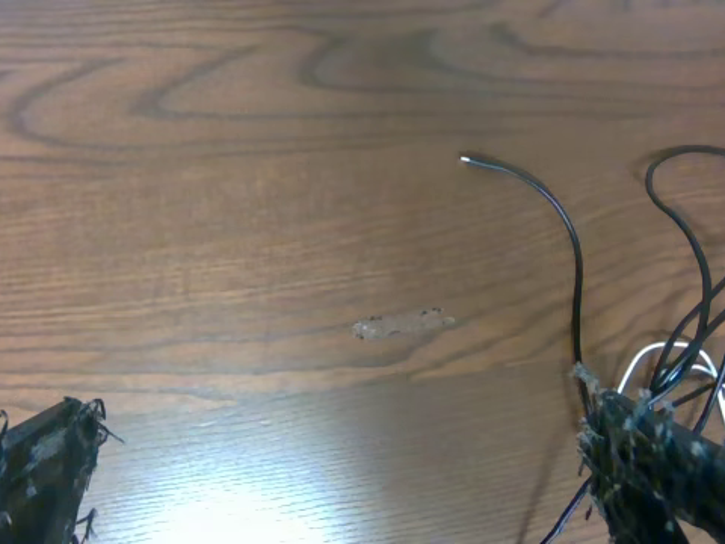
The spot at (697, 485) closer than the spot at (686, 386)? Yes
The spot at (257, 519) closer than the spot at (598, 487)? No
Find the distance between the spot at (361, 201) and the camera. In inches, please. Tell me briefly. That's 15.9 inches.
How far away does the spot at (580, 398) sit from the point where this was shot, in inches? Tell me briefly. Roughly 16.2 inches.
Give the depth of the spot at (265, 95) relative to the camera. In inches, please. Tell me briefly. About 15.8 inches from the camera.
